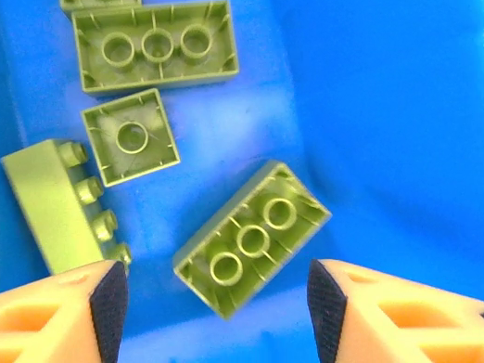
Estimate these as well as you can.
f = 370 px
> How far is the side-lying brick at pixel (62,200) from the end effector fingertips? In m, please. Digits only.
0.070
